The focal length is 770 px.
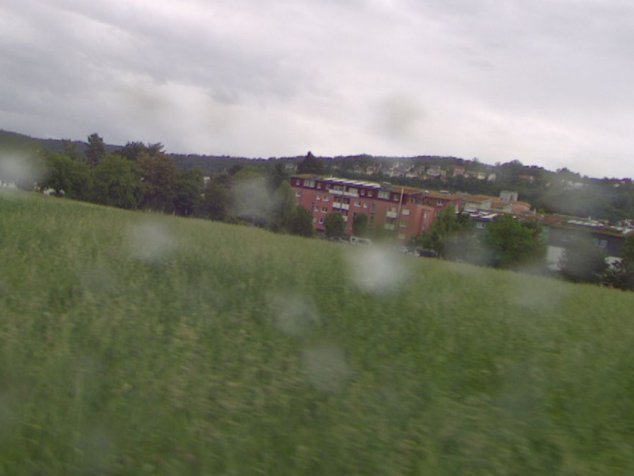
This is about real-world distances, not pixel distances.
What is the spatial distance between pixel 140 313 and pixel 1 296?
136 cm

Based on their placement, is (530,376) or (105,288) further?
(105,288)

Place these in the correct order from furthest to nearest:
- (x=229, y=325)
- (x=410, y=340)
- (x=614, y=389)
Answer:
1. (x=410, y=340)
2. (x=229, y=325)
3. (x=614, y=389)

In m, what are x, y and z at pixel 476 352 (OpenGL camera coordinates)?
(1.18, -0.84, -6.23)

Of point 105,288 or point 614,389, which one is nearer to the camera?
point 614,389

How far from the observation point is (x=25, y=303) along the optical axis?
6.72 metres

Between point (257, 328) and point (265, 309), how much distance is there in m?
0.95

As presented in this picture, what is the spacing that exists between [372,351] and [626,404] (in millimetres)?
1945

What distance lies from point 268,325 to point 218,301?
149 centimetres

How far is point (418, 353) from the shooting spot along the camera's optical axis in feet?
24.1

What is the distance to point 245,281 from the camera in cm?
1035

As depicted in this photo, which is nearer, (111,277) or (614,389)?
(614,389)

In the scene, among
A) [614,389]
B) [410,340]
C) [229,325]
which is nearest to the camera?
[614,389]

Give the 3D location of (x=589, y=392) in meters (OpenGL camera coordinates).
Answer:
(2.08, -1.16, -6.55)

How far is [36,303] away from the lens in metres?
6.62

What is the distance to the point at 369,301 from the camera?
9.49 m

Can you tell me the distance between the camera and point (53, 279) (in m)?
7.92

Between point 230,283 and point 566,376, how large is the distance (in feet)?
16.9

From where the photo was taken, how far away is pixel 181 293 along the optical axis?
766 centimetres

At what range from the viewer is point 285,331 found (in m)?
6.83

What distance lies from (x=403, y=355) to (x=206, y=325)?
5.96 ft

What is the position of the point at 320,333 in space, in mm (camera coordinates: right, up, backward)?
(1, -834, -7176)

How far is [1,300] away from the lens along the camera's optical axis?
6.68 metres
